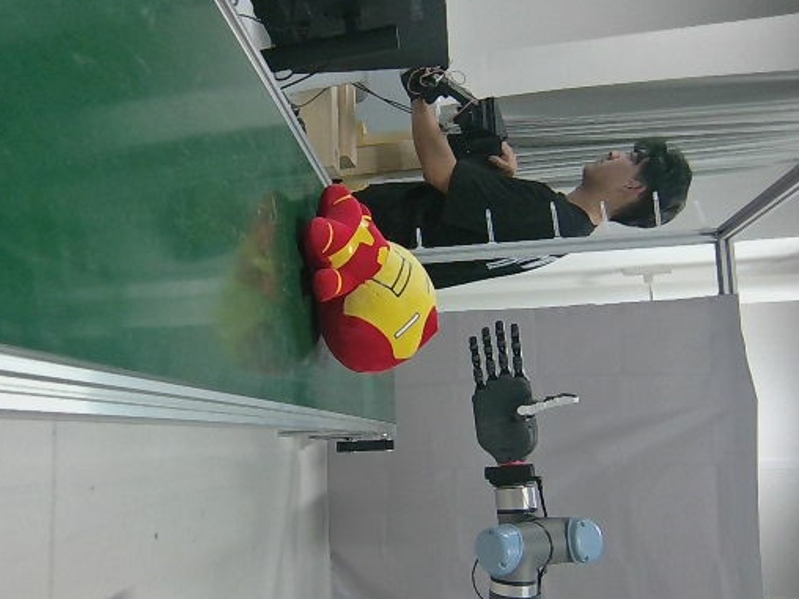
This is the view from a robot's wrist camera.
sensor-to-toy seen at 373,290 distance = 70.6 cm.
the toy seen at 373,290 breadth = 11.0 cm.
